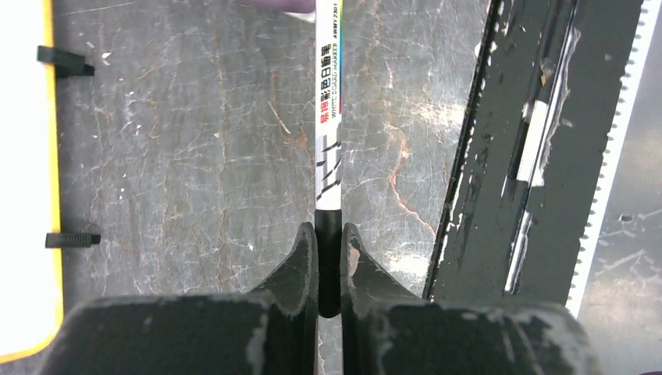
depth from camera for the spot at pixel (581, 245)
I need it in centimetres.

Around 28.8 centimetres

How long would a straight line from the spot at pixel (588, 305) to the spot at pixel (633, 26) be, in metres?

Around 0.239 metres

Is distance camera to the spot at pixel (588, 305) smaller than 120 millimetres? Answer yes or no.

No

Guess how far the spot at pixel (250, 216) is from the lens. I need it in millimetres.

Around 306 millimetres

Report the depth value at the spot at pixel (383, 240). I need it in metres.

Around 0.301 metres

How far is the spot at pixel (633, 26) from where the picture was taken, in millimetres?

Around 280 millimetres

